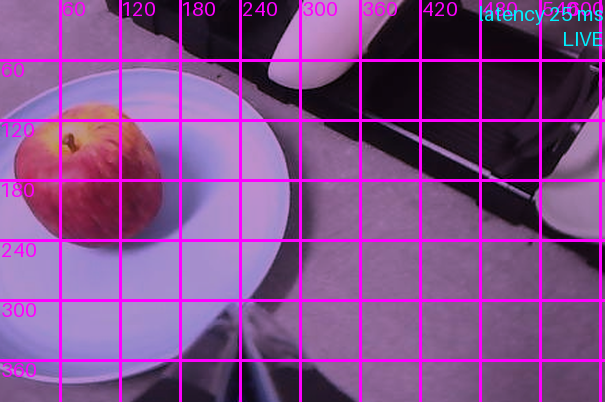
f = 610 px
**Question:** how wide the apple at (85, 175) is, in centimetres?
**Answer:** 6.7 centimetres.

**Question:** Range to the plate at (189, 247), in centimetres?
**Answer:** 33.4 centimetres.

